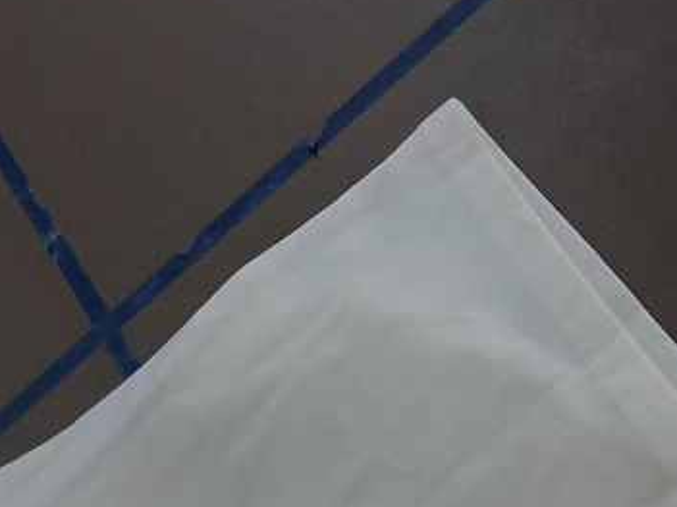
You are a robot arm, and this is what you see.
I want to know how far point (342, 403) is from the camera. 0.359 m
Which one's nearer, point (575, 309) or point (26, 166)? point (575, 309)
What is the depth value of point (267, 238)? 0.401 m
